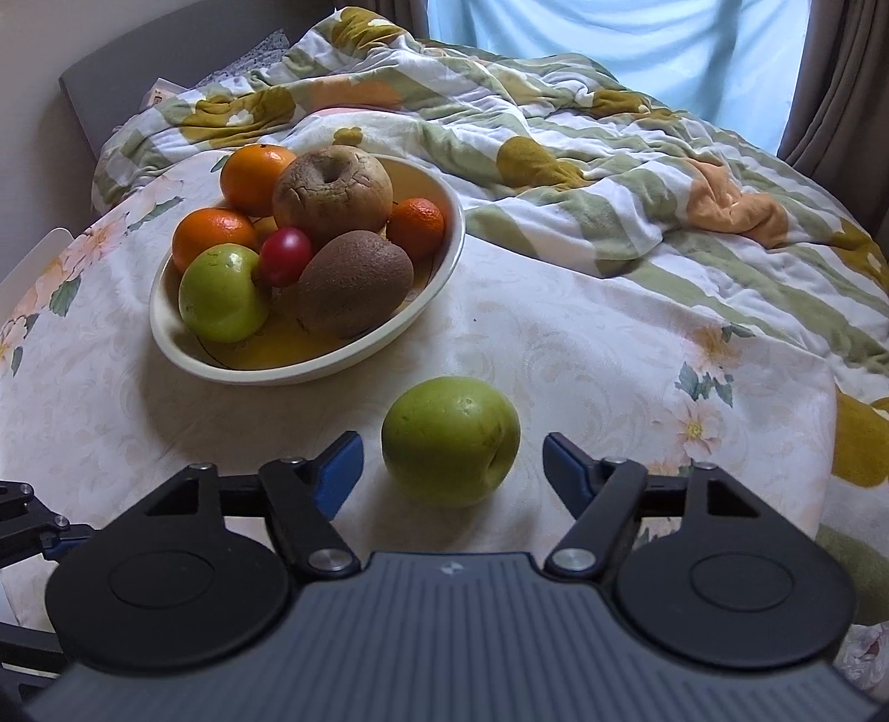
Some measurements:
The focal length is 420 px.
Can you tell how far the bowl is from the camera? The depth is 19.3 cm.
Can you tell how far the tablecloth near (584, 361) is from the camera? The depth is 19.8 cm.
Can you tell how far the green apple is from the camera? The depth is 11.8 cm.
Can you tell how far the rumpled striped quilt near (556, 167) is from the camera? The depth is 56.0 cm.
